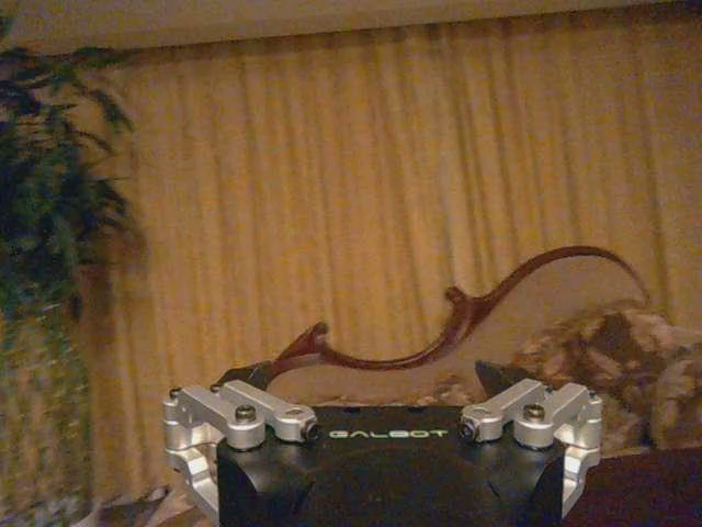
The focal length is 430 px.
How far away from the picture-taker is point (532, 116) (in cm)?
232.1

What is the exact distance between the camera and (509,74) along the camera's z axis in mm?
2323

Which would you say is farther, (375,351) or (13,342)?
(375,351)

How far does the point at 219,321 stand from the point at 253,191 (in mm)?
692

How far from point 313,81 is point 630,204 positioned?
6.022 feet

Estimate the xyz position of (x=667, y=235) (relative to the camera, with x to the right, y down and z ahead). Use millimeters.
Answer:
(1723, -182, 2339)

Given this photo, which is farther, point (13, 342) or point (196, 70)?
point (196, 70)

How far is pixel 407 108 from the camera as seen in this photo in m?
2.268

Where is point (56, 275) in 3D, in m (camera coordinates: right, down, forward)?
(-1.067, 0.023, 1.542)

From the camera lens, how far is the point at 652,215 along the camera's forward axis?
2.341m

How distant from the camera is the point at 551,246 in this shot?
2.293 meters

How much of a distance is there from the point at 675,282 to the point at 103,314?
302.4 cm

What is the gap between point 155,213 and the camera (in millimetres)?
2200

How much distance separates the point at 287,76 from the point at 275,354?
145.0 cm

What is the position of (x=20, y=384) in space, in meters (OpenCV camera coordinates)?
(-1.165, 0.407, 1.498)

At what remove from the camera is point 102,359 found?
85.11 inches

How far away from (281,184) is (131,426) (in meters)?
1.445

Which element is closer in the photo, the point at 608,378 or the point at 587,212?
the point at 608,378

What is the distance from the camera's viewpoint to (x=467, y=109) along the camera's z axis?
2302mm

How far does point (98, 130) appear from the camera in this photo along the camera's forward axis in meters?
2.161

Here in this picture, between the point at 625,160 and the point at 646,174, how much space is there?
137 mm
